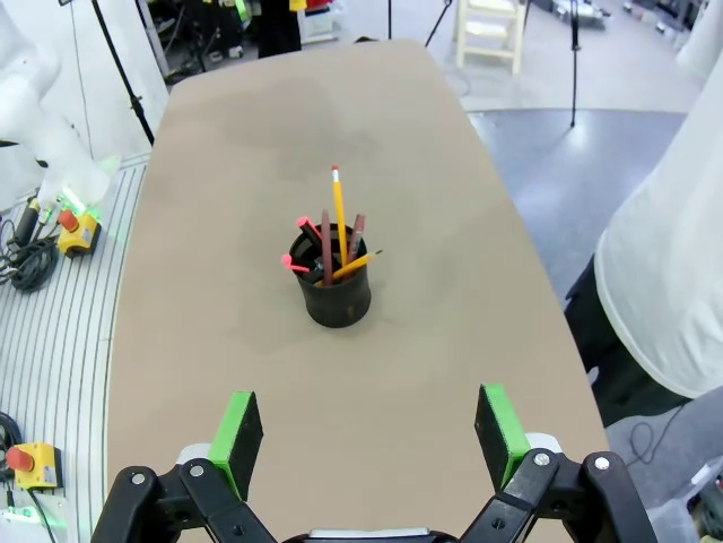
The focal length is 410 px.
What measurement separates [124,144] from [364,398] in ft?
6.011

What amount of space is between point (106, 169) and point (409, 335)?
874mm

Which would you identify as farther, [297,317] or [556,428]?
[297,317]

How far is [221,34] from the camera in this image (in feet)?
8.047

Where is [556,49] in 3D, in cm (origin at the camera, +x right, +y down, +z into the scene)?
(154.1, -184.1, 262.0)

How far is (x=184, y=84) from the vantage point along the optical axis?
82.6 cm

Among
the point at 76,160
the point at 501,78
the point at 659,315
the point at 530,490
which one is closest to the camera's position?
the point at 530,490

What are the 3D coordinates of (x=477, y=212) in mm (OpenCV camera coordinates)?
(167, -101, 571)

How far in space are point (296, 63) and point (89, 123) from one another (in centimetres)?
113.9

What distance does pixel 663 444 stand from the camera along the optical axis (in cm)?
113.2

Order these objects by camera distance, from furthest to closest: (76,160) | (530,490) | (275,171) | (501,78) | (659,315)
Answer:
(501,78) → (76,160) → (275,171) → (659,315) → (530,490)

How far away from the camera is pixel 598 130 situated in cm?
210.1

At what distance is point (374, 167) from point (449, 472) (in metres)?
0.452

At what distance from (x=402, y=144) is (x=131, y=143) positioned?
5.309 ft

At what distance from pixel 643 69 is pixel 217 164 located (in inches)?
141.69

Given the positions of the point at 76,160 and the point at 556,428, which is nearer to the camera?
the point at 556,428

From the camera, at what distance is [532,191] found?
1.863 m

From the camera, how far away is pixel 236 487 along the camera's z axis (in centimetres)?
10.3

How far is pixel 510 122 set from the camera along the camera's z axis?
213.5cm

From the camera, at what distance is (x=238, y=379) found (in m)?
0.463

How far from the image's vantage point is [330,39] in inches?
105.14

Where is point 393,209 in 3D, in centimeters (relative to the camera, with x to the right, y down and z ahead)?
(4.6, -10.3, 58.1)

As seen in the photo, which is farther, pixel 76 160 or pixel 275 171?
pixel 76 160
